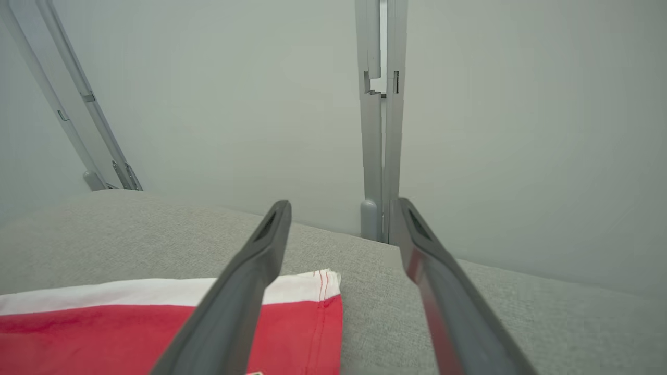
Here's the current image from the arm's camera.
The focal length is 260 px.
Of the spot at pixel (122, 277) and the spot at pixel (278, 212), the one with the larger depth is the spot at pixel (122, 277).
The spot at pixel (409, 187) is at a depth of 52 centimetres.
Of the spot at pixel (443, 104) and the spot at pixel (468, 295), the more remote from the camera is the spot at pixel (443, 104).
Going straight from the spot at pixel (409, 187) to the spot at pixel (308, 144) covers 24 centimetres.
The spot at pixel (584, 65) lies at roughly 32 centimetres from the camera.
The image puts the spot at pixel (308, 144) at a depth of 57 centimetres.
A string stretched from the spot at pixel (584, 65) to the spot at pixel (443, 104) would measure 18 centimetres.
